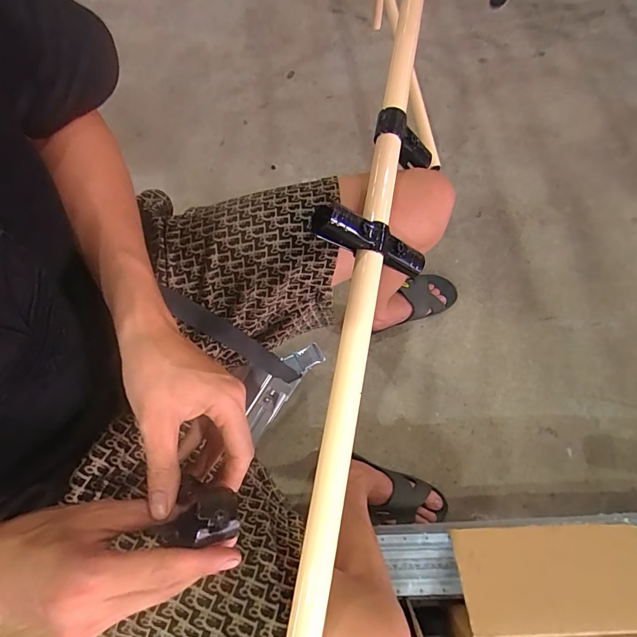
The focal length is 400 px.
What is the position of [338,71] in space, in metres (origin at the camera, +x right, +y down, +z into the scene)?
(0.058, -0.698, 1.097)

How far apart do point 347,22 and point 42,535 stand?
1290 millimetres

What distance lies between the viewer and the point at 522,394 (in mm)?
855

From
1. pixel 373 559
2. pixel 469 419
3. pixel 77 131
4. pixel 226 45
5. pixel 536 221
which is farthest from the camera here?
pixel 226 45

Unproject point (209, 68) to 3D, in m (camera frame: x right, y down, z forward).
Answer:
(-0.294, -0.676, 1.062)

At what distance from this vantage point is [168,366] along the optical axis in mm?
290

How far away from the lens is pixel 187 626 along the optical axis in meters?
0.337

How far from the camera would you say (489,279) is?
3.042 feet

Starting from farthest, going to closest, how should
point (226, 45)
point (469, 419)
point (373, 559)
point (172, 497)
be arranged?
point (226, 45) → point (469, 419) → point (373, 559) → point (172, 497)

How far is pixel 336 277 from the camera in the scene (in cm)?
46.8

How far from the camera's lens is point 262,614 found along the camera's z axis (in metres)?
0.338

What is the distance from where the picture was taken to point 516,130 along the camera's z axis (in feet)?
3.342

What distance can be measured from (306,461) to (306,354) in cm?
22.1

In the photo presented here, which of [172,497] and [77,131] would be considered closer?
[172,497]

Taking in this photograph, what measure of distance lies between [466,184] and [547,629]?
89.4 cm

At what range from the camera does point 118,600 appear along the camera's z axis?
0.242 meters

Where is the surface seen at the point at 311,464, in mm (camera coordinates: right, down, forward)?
(-13, 295, 829)

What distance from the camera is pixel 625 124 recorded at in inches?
39.67

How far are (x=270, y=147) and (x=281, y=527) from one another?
889 mm

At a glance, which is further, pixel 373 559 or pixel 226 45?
pixel 226 45

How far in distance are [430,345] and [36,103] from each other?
795 mm

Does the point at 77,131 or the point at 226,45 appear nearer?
the point at 77,131

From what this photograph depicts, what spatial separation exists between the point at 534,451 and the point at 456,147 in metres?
0.761
